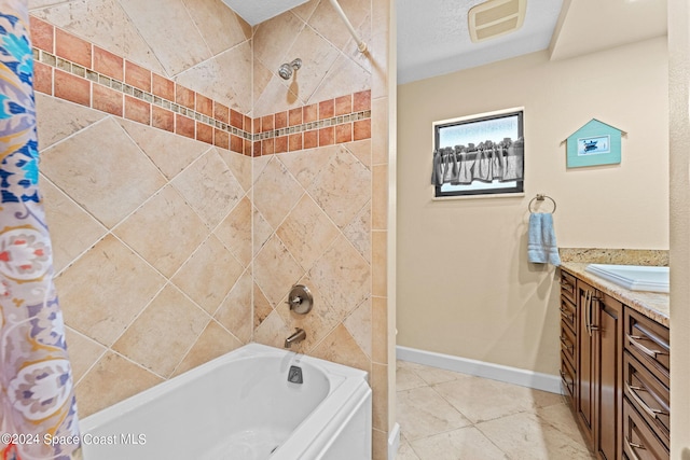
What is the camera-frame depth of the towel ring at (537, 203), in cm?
216.4
